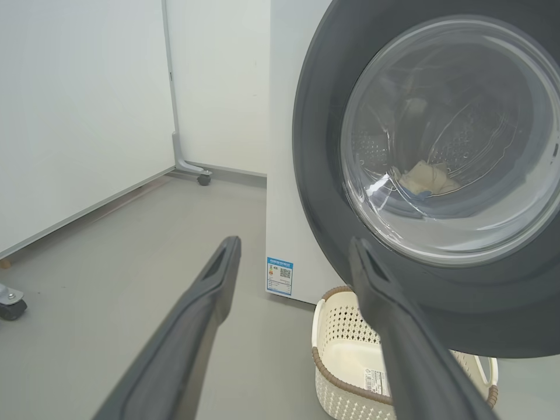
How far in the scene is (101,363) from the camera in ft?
2.042

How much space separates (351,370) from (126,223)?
954 millimetres

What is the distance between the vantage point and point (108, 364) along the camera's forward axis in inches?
24.45

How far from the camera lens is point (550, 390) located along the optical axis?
54.5 centimetres

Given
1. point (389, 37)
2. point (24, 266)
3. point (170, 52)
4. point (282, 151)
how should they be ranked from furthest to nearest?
point (170, 52) > point (24, 266) > point (282, 151) > point (389, 37)

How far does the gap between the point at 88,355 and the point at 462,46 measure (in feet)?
3.036

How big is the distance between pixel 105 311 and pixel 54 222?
1.460 ft

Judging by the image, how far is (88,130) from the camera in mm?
1012

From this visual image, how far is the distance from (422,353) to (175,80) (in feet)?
4.917

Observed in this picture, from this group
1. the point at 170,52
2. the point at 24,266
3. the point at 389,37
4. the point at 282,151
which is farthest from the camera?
the point at 170,52

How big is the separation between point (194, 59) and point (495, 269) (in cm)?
133.5

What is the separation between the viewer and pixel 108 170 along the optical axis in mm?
1131

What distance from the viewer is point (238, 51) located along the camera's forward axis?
3.810 ft

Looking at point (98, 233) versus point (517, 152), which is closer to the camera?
point (517, 152)

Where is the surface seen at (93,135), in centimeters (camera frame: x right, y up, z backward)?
(-66.9, 27.0, -103.2)

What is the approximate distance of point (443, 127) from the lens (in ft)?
1.667

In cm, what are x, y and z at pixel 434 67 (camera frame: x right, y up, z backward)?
(25.0, 23.0, -43.9)

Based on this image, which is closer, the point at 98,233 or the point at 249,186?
the point at 98,233

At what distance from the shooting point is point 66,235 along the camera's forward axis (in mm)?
1043

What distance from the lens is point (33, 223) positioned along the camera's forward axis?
906 millimetres

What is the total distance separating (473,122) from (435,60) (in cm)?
13.4

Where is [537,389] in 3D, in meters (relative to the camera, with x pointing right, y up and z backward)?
(0.534, -0.374, -0.549)

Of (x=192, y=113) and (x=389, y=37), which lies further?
(x=192, y=113)
